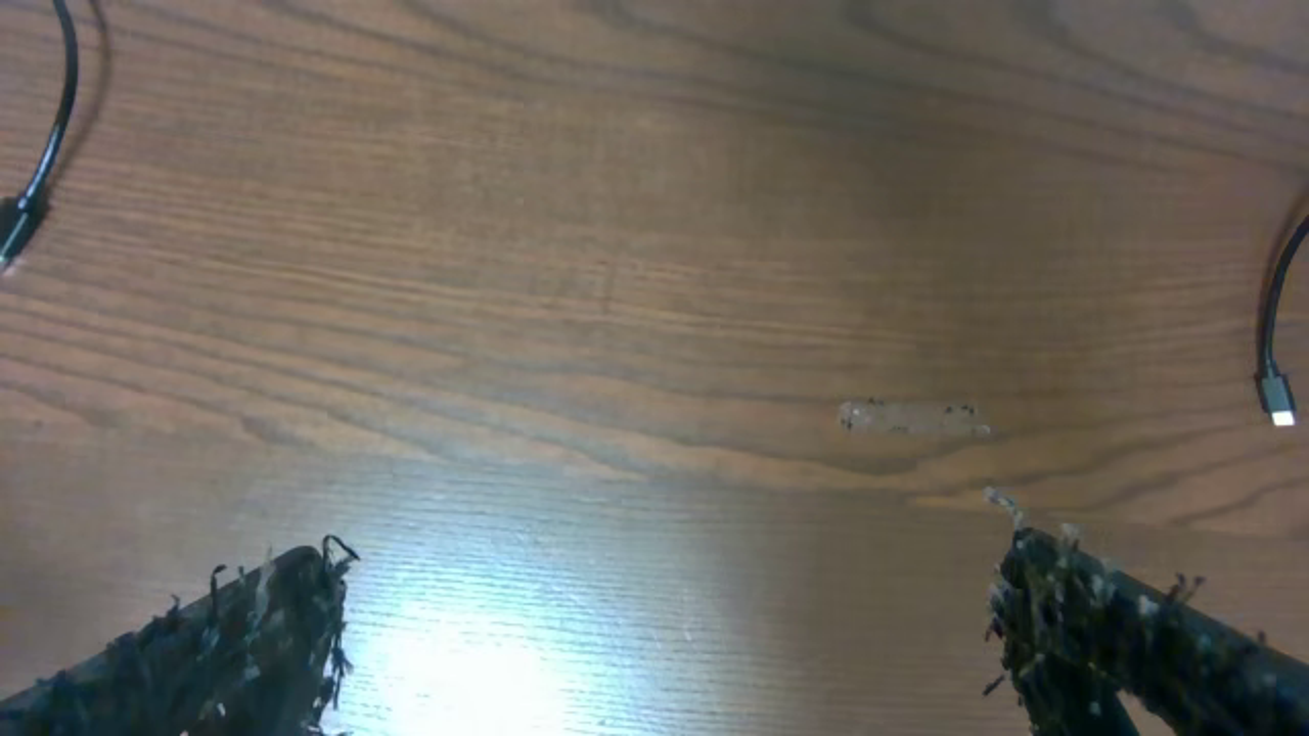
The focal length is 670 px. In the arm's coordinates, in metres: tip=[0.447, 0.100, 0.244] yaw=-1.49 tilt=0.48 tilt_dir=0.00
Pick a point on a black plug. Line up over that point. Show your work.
Black plug: pixel (29, 213)
Going straight down, the gripper lands at: (629, 457)
Gap right in the picture ~ -0.302 m
Gap up in the picture ~ 0.121 m
Picture right, in the arm's axes = (cos(yaw), sin(yaw)) = (cos(-1.49), sin(-1.49)) = (0.081, -0.997)
Picture up, in the arm's axes = (-sin(yaw), cos(yaw)) = (0.997, 0.081)
Move = gap right * picture right + gap up * picture up = -0.302 * (0.081, -0.997) + 0.121 * (0.997, 0.081) = (0.096, 0.311) m
Target = tip + move = (0.447, 0.100) + (0.096, 0.311) = (0.543, 0.411) m
Length of the move = sqrt(0.096**2 + 0.311**2) = 0.325 m
Lined up to begin with (within 0.02 m)? 0.325 >= 0.02, so no
